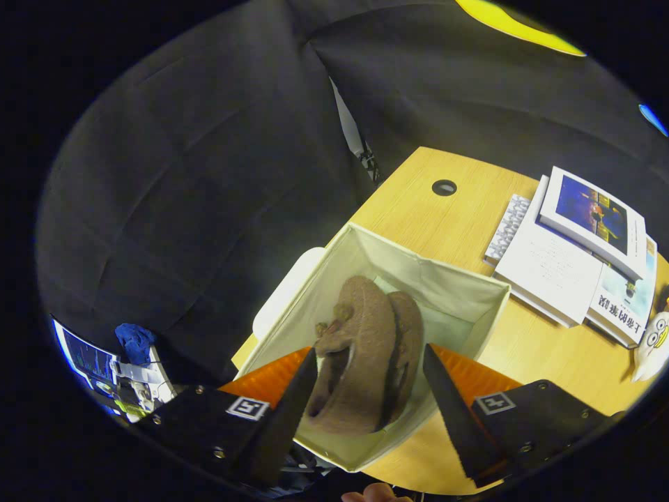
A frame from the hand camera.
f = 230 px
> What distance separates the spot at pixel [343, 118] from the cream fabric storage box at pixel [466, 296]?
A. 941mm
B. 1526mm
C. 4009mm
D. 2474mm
A
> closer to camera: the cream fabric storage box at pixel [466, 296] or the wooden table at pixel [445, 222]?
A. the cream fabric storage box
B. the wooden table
A
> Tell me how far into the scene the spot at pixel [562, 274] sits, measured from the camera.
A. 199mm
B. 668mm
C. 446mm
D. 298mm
A
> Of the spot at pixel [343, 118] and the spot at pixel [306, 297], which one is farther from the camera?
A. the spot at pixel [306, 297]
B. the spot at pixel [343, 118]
B
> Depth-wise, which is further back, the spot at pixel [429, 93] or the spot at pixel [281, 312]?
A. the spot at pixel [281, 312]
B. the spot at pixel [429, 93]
B
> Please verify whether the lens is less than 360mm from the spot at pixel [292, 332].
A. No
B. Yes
B
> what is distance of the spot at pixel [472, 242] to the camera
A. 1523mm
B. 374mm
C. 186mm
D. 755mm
B
